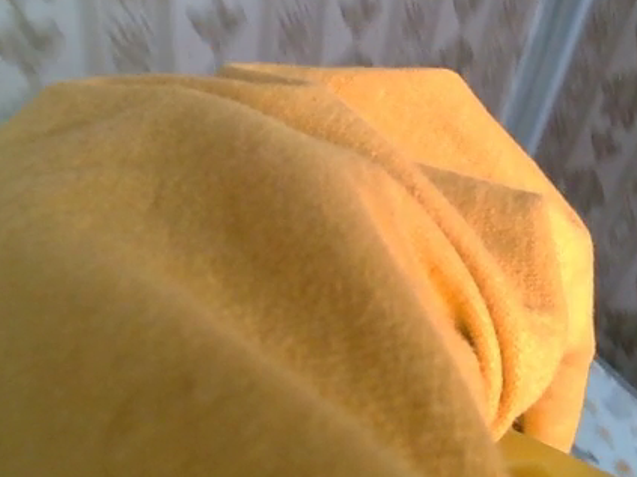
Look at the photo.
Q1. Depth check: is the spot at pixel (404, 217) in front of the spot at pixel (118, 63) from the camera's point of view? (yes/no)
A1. Yes.

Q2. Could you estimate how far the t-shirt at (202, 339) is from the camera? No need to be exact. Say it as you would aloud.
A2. Six centimetres.

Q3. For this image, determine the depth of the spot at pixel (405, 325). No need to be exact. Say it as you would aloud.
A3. Six centimetres.

